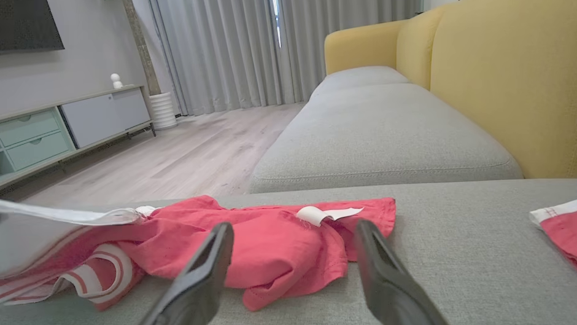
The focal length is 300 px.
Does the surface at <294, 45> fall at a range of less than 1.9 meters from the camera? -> no
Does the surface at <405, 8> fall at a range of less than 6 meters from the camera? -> yes
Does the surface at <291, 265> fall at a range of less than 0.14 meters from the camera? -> no
